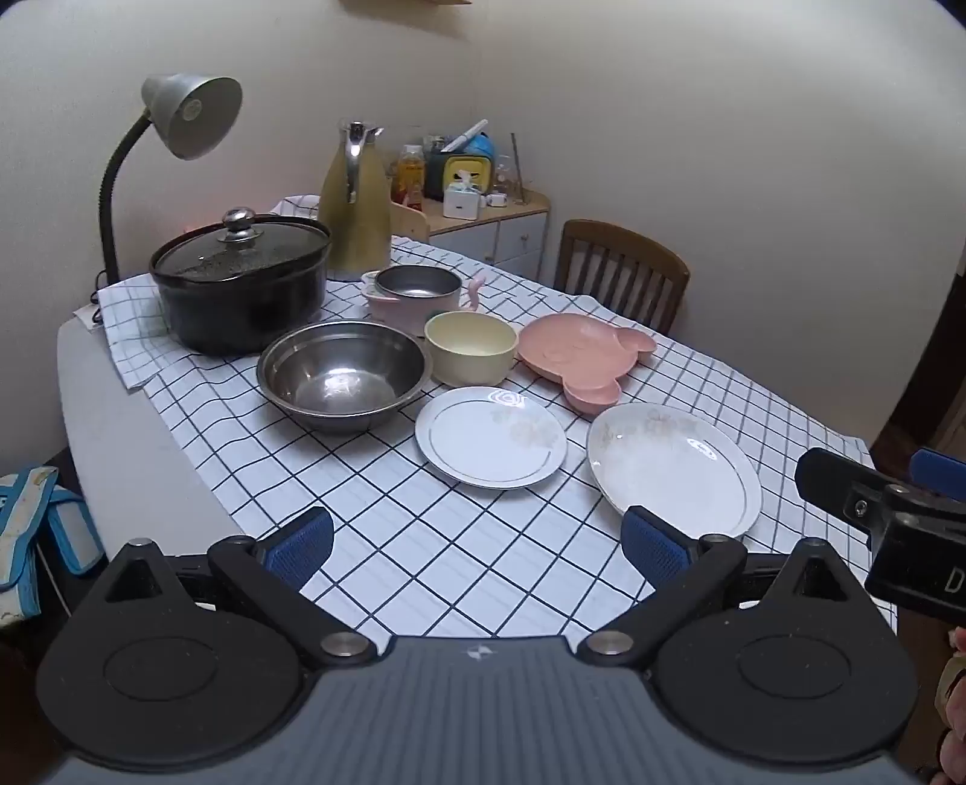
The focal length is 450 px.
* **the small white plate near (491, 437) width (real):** 154 millimetres.
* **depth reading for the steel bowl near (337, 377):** 519 millimetres.
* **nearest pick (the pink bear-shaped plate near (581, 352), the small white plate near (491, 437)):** The small white plate.
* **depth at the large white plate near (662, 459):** 465 millimetres.
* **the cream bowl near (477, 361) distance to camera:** 498 millimetres.
